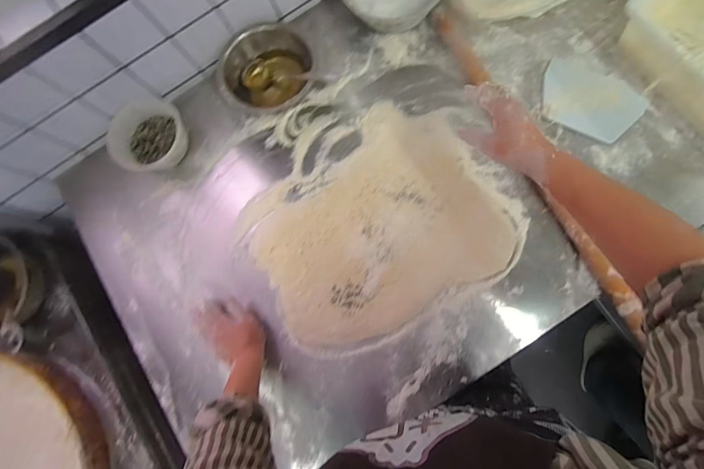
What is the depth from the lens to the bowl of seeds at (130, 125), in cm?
70.9
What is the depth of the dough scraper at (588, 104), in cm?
67.5
